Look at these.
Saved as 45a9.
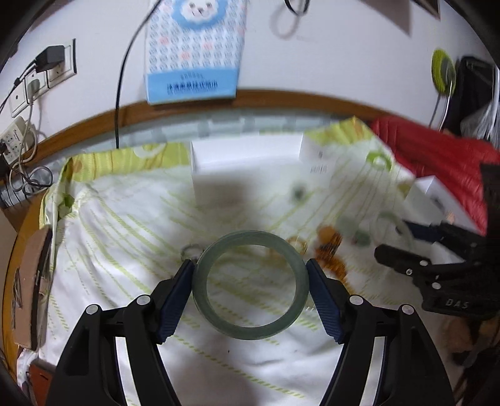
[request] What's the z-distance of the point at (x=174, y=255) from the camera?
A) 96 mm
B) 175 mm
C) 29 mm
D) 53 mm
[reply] B
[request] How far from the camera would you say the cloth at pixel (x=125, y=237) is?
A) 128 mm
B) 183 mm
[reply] B
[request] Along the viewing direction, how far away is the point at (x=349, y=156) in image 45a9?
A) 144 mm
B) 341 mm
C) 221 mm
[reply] B
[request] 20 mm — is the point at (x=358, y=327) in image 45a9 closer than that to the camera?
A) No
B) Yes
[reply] A
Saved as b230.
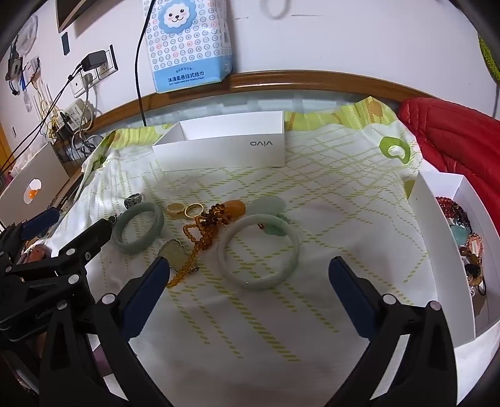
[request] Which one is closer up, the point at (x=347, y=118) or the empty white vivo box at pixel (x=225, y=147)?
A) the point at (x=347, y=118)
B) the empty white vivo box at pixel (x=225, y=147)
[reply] B
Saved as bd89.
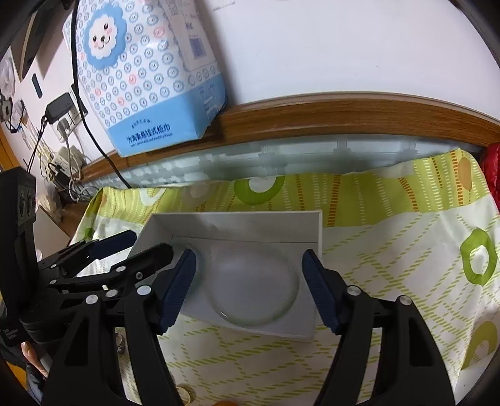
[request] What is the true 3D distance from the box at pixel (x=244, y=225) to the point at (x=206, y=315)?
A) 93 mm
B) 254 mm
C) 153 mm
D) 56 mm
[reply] A
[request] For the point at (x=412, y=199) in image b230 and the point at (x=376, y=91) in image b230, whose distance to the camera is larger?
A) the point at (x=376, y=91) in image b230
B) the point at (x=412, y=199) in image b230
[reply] A
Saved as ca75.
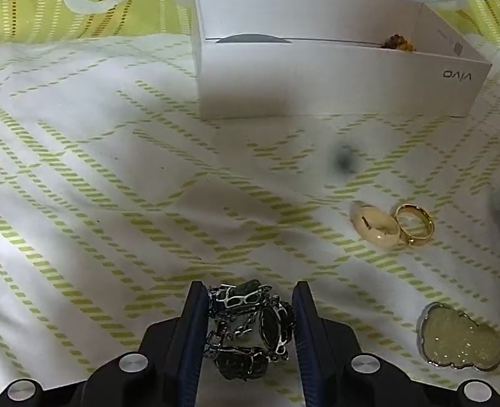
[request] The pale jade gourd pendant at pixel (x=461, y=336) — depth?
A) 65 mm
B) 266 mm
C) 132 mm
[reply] C
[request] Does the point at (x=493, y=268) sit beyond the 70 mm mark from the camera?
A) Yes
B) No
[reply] A
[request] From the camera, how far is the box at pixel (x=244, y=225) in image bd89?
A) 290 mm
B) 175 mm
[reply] B
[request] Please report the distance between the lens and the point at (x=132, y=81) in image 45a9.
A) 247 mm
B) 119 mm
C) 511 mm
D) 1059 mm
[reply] A
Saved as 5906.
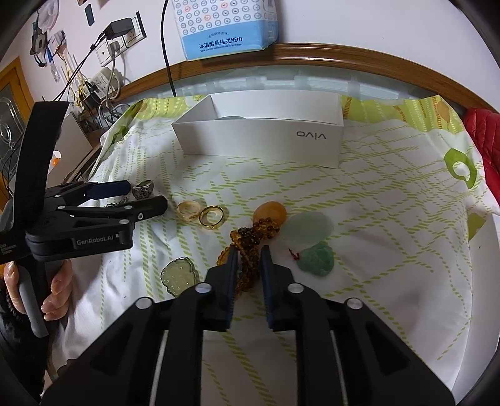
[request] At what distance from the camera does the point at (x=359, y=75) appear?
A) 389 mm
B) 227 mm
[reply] B
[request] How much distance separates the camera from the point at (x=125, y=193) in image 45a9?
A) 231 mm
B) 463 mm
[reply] A
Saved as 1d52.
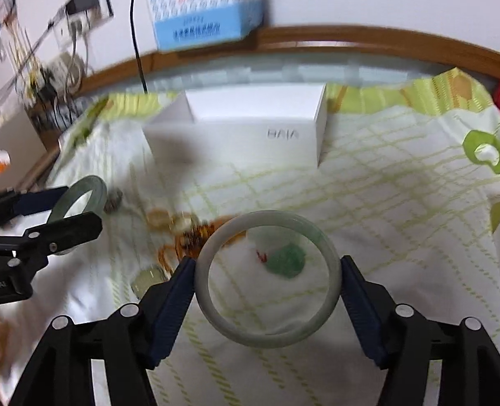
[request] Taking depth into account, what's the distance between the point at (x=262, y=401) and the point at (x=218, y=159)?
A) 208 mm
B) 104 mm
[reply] A
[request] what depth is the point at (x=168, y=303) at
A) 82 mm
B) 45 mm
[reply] A
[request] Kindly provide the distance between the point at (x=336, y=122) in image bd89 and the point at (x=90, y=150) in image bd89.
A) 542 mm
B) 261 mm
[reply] A
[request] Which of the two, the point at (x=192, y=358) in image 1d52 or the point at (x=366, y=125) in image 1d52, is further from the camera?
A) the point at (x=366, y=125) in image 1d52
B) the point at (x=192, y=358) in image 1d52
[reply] A
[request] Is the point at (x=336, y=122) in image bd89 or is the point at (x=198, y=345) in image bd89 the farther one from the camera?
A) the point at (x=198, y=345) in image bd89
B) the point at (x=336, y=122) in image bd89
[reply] B
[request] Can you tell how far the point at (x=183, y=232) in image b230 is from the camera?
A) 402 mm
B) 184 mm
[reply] B
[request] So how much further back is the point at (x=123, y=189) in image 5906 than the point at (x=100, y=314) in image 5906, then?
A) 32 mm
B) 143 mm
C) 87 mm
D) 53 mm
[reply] C
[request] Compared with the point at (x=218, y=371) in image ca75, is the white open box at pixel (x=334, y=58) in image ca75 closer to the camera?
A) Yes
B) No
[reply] B
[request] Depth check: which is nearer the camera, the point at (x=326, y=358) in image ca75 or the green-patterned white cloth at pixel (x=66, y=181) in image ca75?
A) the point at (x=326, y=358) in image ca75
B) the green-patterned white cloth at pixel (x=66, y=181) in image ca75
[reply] A
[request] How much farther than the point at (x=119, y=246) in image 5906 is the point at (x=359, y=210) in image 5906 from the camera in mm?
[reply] 30 mm.
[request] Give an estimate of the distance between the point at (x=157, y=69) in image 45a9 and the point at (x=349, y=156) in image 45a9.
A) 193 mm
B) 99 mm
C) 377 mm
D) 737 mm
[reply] C
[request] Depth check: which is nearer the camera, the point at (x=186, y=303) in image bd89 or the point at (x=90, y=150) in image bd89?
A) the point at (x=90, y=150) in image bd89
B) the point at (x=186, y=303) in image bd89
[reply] B
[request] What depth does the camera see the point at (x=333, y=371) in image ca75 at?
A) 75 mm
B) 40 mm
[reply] A
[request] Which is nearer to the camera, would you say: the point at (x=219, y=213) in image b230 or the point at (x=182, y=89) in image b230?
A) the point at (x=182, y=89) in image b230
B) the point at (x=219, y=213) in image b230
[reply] B
